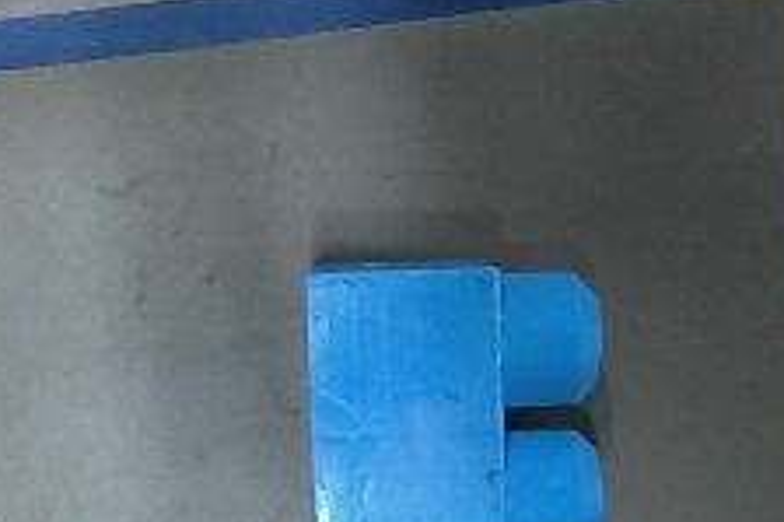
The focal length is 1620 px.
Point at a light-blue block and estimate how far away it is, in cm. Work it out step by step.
Position in the image: (435, 499)
Edge pixels: (318, 508), (601, 505)
Size in pixels = sqrt((601 - 318)**2 + (508 - 505)**2) = 283 px
Physical size ~ 5.6 cm
Depth = focal length * physical size / size in pixels = 1620 * 5.6 / 283 = 32.1 cm
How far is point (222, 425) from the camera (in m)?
0.343
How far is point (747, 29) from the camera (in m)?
0.331
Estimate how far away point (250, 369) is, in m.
0.341
